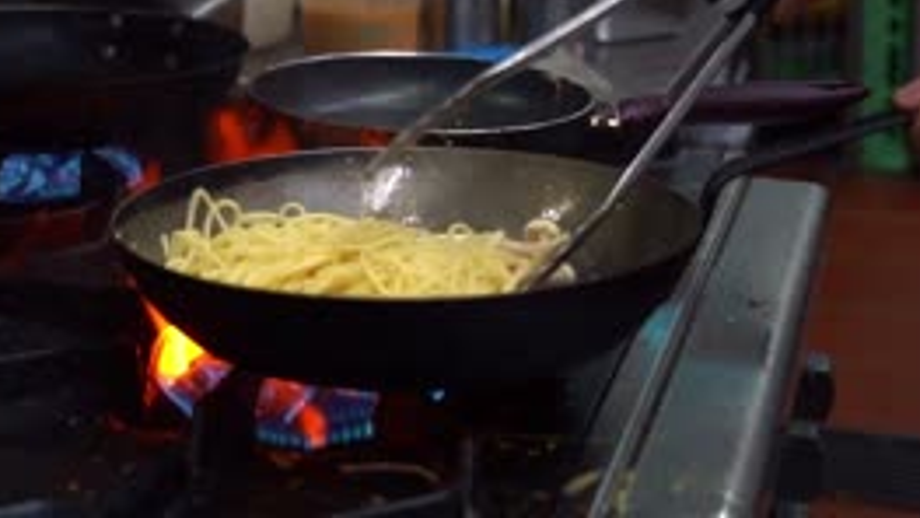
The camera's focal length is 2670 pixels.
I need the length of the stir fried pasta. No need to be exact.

approx. 0.2m

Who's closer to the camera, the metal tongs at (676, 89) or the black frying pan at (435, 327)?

the black frying pan

